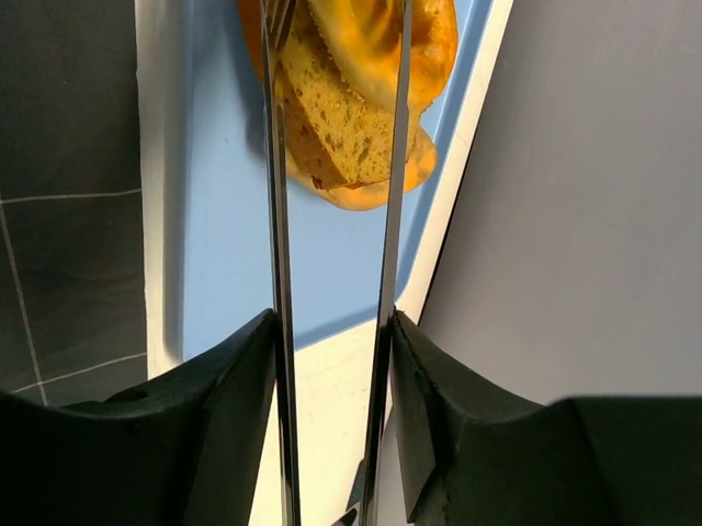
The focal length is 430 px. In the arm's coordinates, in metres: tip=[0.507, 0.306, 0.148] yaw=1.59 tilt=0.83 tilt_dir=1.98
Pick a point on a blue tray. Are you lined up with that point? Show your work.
Blue tray: at (221, 219)
Where the gripper would land, going straight down: (172, 207)
Gap right in the picture: about 0.025 m
Gap up in the picture: about -0.015 m
Picture right, in the arm's axes = (cos(yaw), sin(yaw)) = (cos(1.59), sin(1.59)) = (-0.019, 1.000)
Picture up, in the arm's axes = (-sin(yaw), cos(yaw)) = (-1.000, -0.019)
Move = gap right * picture right + gap up * picture up = 0.025 * (-0.019, 1.000) + (-0.015) * (-1.000, -0.019) = (0.015, 0.025) m
Goal = tip + move = (0.507, 0.306) + (0.015, 0.025) = (0.522, 0.331) m
Distance to move = sqrt(0.015^2 + 0.025^2) = 0.029 m
Lined up (within 0.02 m)? 0.029 >= 0.02, so no
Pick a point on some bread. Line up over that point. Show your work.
Bread: at (351, 122)
Where the gripper would land, going straight down: (172, 207)
Gap right in the picture: about 0.070 m
Gap up in the picture: about 0.041 m
Picture right, in the arm's axes = (cos(yaw), sin(yaw)) = (cos(1.59), sin(1.59)) = (-0.019, 1.000)
Picture up, in the arm's axes = (-sin(yaw), cos(yaw)) = (-1.000, -0.019)
Move = gap right * picture right + gap up * picture up = 0.070 * (-0.019, 1.000) + 0.041 * (-1.000, -0.019) = (-0.042, 0.069) m
Goal = tip + move = (0.507, 0.306) + (-0.042, 0.069) = (0.465, 0.375) m
Distance to move = sqrt((-0.042)^2 + 0.069^2) = 0.081 m
Lined up to begin with (within 0.02 m)? 0.081 >= 0.02, so no
